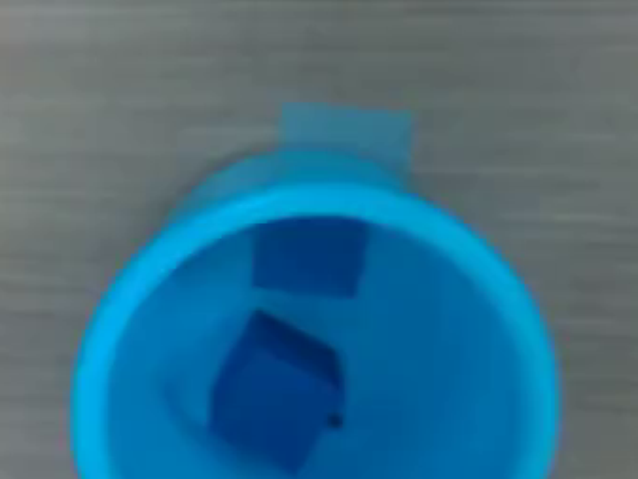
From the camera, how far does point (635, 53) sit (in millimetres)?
294

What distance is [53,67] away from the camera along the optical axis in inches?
11.20

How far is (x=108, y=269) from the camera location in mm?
302

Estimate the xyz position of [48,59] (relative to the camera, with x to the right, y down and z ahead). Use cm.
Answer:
(-6.8, -4.5, 28.4)

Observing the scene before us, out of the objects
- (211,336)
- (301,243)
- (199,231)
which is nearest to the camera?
(199,231)

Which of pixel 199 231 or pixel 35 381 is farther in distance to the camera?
pixel 35 381

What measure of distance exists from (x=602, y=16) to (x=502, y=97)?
0.031 metres

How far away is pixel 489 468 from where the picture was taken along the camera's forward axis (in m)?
0.258

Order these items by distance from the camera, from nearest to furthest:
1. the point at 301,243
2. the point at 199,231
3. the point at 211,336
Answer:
1. the point at 199,231
2. the point at 301,243
3. the point at 211,336

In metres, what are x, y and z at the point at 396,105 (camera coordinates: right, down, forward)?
(0.020, -0.034, 0.294)

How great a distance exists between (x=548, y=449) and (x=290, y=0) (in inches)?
4.77

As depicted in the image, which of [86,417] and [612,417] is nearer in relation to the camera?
[86,417]

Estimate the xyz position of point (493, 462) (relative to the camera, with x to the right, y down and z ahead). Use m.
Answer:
(0.037, 0.048, 0.258)

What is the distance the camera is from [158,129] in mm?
291

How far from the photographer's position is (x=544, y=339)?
0.239 metres

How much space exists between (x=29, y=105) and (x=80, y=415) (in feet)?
0.287

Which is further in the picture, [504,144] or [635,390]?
[635,390]

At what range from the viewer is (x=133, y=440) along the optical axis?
0.265m

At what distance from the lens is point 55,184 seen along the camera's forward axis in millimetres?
294

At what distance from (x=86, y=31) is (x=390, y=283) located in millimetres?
102

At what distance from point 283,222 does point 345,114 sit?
3.5cm

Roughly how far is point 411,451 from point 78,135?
11.6cm

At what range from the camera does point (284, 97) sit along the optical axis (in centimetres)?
29.1
